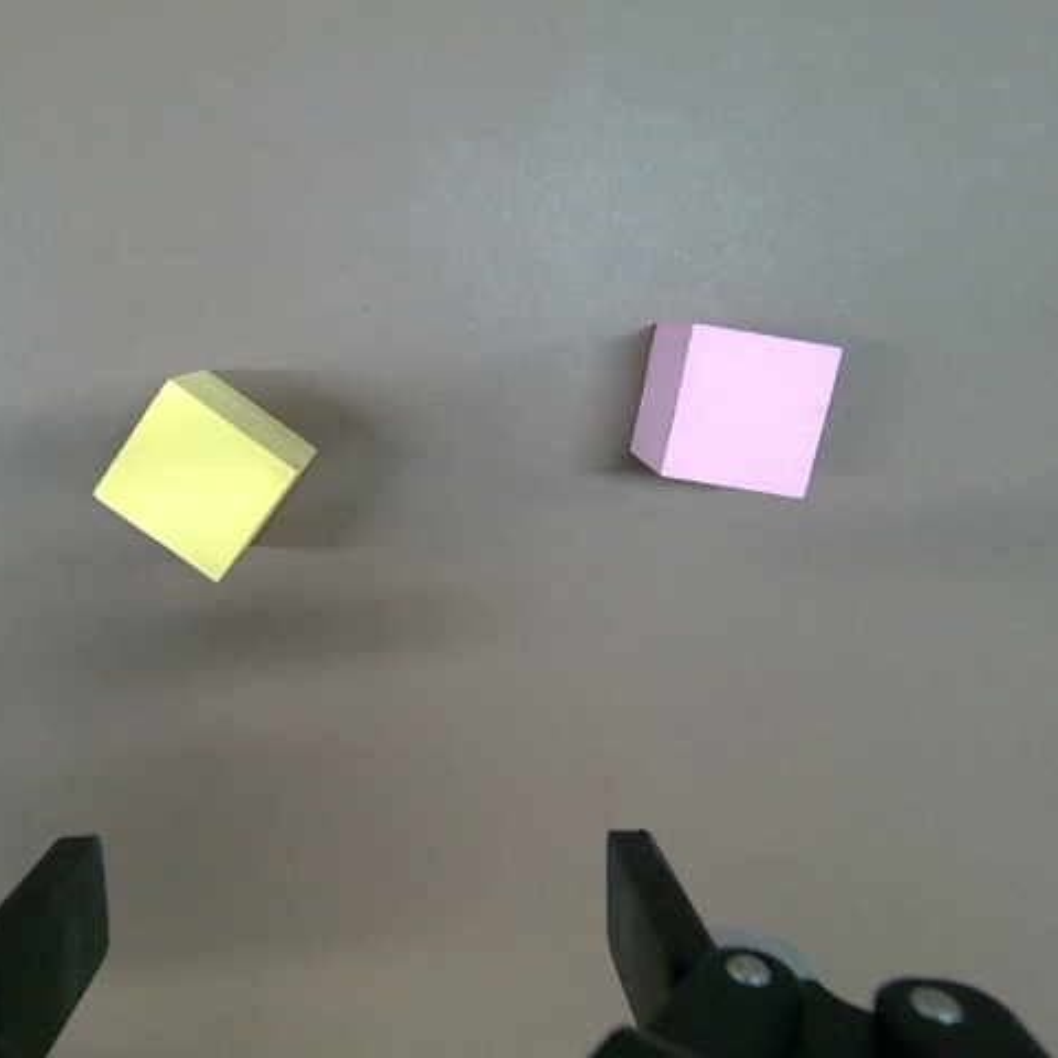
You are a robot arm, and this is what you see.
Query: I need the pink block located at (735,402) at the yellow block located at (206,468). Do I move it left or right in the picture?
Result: left
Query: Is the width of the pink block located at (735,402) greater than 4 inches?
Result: no
